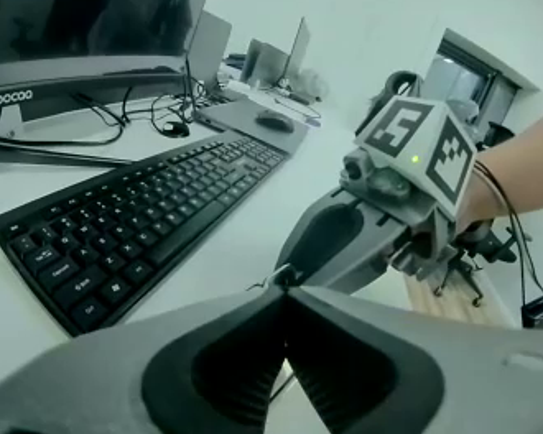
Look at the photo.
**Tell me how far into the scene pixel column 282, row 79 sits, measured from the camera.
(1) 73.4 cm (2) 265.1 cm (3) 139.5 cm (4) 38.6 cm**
3

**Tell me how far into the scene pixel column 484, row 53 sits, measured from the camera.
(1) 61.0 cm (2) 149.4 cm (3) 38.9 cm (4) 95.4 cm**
2

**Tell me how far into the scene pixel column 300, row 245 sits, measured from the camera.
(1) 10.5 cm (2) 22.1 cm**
2

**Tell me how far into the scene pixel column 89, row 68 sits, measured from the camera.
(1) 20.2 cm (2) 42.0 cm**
1

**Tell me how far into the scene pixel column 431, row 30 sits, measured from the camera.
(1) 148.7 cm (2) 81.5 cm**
1

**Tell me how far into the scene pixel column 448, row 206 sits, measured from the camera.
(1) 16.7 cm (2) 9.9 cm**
1

